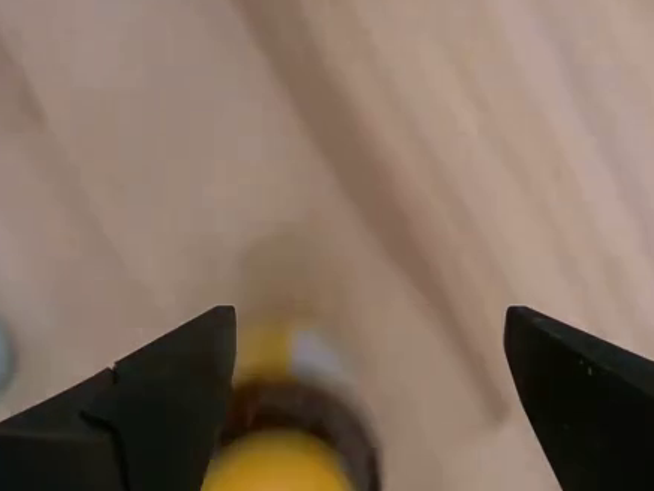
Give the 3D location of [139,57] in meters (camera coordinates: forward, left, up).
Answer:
(0.243, 0.094, 0.095)

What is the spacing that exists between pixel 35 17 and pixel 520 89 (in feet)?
0.828

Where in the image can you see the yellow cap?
(282, 455)

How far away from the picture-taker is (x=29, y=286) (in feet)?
0.797

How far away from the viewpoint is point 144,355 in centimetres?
7.9

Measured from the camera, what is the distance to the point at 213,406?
0.092m

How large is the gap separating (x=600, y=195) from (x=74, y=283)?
0.285m

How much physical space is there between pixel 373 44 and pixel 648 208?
0.590ft

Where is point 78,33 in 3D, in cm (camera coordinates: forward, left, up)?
(24.1, 12.4, 10.6)

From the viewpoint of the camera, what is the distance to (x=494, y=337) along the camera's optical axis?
265 mm

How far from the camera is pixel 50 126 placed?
0.791 ft

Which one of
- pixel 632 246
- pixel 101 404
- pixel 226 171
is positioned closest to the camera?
pixel 101 404

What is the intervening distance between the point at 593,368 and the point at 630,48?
10.33 inches

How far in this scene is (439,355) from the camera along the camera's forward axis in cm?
26.2

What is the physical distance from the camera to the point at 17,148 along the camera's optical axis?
240 millimetres

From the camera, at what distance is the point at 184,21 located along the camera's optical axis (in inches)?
9.63

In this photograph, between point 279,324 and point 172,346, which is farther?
point 279,324

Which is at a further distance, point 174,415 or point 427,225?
point 427,225
